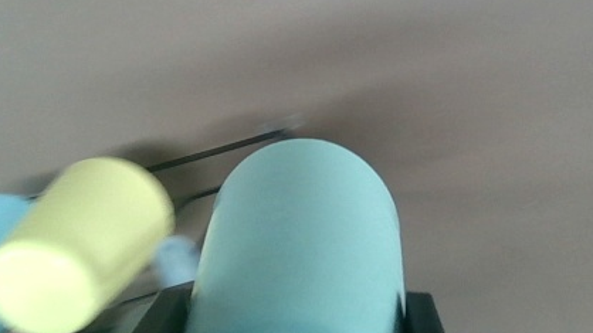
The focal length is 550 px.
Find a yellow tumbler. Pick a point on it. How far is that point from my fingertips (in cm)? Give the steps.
Where the fingertips would meet: at (299, 318), depth ≈ 16.4 cm
Yellow tumbler: at (97, 226), depth ≈ 28.9 cm
Forward = object depth − fingertip depth = 28.9 − 16.4 = 12.5 cm
Right of the fingertips ≈ -11.5 cm
Down from the fingertips ≈ -0.3 cm
Total distance = √(forward² + right² + down²) = √(12.5² + (-11.5)² + (-0.3)²) = 17.0 cm
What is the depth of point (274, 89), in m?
0.40
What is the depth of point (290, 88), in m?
0.40
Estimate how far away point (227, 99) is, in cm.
40.3
